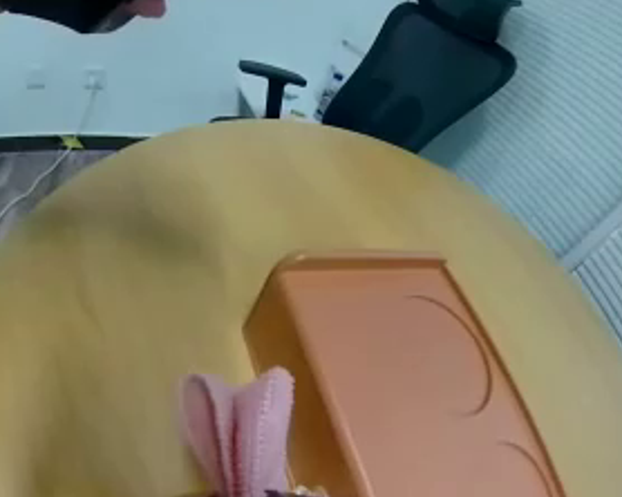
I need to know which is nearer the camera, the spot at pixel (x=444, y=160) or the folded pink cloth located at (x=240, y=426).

the folded pink cloth located at (x=240, y=426)

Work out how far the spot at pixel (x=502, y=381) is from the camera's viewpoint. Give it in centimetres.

21.4 centimetres

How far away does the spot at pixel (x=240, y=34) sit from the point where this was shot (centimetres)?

144.9 centimetres

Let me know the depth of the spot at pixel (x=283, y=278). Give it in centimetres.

19.2 centimetres

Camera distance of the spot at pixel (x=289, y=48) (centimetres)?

155.9 centimetres

